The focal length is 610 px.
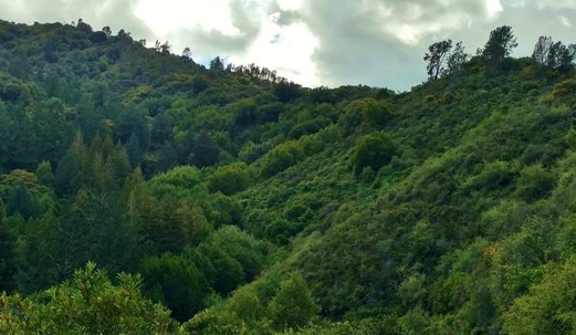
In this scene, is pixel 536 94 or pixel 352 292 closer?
pixel 352 292

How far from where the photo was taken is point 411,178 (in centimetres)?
5188

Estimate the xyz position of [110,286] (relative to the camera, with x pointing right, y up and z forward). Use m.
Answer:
(-2.22, -1.49, 7.54)

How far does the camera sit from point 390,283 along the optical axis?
39476 millimetres

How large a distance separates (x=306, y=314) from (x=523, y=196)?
1835 centimetres

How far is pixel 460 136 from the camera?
201 feet

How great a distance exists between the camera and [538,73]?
7458 centimetres

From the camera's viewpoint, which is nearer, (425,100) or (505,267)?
(505,267)

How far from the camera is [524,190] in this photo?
3787 centimetres

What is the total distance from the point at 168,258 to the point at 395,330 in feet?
115

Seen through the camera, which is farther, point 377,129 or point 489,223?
point 377,129

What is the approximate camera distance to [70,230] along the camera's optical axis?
4846 centimetres

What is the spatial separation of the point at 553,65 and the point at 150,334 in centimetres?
7989

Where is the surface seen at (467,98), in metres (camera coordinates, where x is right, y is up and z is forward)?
(21.09, 8.04, 71.53)

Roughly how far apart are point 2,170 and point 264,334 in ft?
236

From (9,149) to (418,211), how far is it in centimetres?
5870

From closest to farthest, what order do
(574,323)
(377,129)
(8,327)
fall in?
(8,327) < (574,323) < (377,129)

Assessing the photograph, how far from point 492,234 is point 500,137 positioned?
16.2 m

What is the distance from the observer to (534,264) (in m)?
20.0

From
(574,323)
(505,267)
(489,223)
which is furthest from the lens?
(489,223)

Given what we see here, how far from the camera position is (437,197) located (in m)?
45.4

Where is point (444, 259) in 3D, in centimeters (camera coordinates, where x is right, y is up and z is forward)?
(992, -580, 3790)

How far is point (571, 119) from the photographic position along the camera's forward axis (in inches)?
1809
